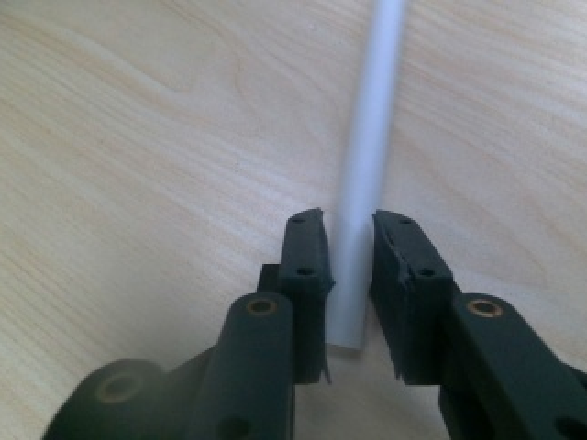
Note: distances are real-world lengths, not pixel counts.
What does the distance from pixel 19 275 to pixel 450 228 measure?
128mm

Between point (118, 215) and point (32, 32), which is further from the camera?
point (32, 32)

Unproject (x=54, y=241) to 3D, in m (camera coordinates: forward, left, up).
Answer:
(0.123, 0.072, -0.006)

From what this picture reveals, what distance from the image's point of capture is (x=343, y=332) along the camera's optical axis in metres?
0.092

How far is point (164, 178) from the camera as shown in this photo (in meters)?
0.128

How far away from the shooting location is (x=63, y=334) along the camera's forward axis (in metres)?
0.113

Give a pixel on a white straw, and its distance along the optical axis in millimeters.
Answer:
(369, 149), 113 millimeters

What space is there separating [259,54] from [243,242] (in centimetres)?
7.0

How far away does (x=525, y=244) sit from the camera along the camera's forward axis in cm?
11.6

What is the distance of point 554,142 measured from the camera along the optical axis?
12.7cm

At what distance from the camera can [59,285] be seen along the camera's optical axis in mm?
118

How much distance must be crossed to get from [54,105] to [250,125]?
0.224 ft

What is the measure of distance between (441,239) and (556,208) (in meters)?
0.039

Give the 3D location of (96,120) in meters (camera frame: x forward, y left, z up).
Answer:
(0.137, 0.066, 0.034)

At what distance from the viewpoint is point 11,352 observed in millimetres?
112

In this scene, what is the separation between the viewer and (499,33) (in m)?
0.143

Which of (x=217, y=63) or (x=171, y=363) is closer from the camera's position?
(x=171, y=363)
